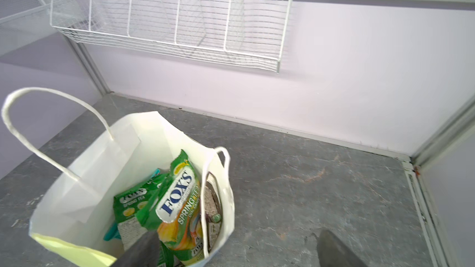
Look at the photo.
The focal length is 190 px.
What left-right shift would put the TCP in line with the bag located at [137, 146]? left 16.4 centimeters
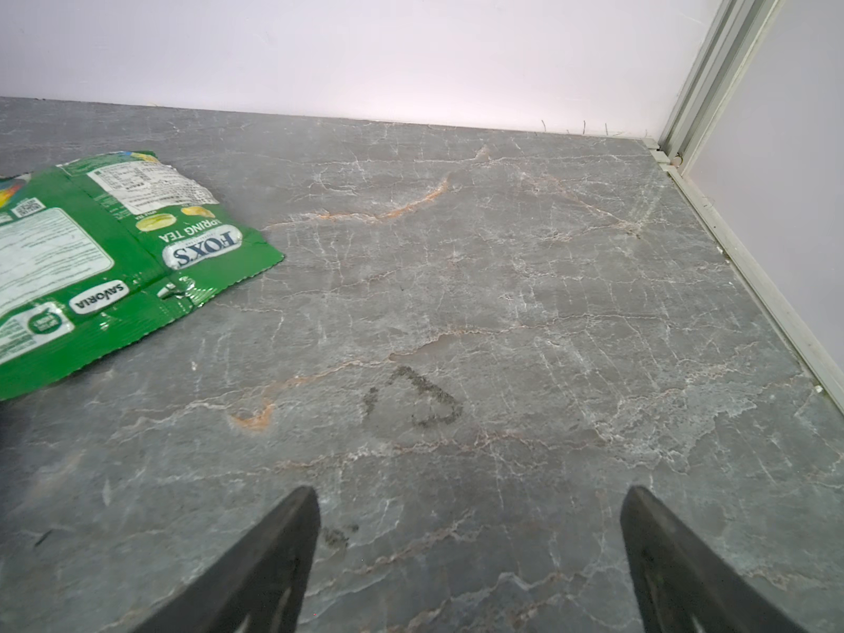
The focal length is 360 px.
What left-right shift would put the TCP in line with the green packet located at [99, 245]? left 19.6 centimeters
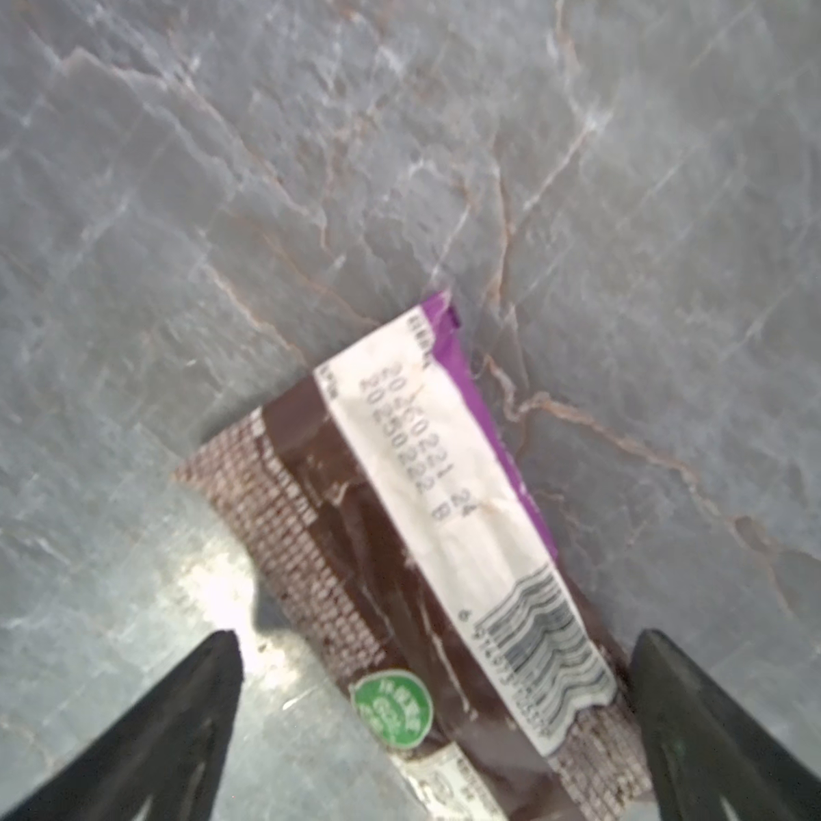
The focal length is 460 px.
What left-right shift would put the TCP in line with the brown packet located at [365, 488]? left 1.1 centimeters
